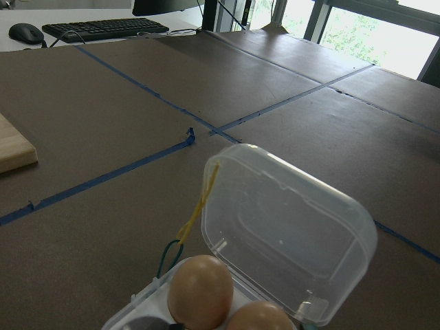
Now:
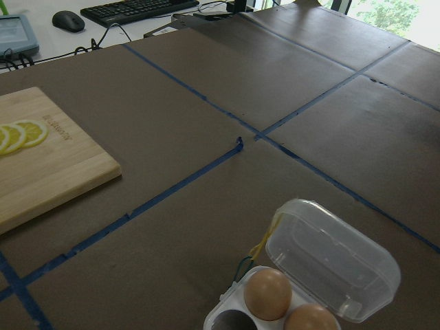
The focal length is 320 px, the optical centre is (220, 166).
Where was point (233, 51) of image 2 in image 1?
[194, 59]
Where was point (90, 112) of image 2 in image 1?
[17, 100]
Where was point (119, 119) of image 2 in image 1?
[51, 109]
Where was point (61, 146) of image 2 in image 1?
out of view
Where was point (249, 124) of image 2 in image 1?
[204, 121]
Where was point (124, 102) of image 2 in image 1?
[61, 94]
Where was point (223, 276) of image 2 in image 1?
[149, 278]
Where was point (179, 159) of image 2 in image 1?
[115, 149]
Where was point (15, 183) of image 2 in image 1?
out of view
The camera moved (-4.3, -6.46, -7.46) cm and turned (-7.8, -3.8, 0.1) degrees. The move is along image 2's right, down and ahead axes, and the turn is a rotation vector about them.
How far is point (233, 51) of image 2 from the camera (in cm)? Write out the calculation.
In image 1: (194, 59)
Lens distortion: small
With the camera's turn undone = (194, 59) rotated by (7.8, 3.8, -0.1) degrees = (214, 8)
Disparity in y = 8 - 51 = -43 px
Pixels from centre = 8 - 166 = -158 px
Depth = (focal length * move down - pixels from centre * move ahead) / disparity = (320 * (-6.46) - (-158) * (-7.46)) / (-43) = (-2067.2 - 1178.68) / (-43) = -3245.88 / (-43) = 75.5 cm
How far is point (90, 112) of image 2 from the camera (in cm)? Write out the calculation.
In image 1: (17, 100)
Lens distortion: small
With the camera's turn undone = (17, 100) rotated by (7.8, 3.8, -0.1) degrees = (39, 57)
Disparity in y = 57 - 112 = -55 px
Pixels from centre = 57 - 166 = -109 px
Depth = (focal length * move down - pixels from centre * move ahead) / disparity = (320 * (-6.46) - (-109) * (-7.46)) / (-55) = (-2067.2 - 813.14) / (-55) = -2880.34 / (-55) = 52.4 cm
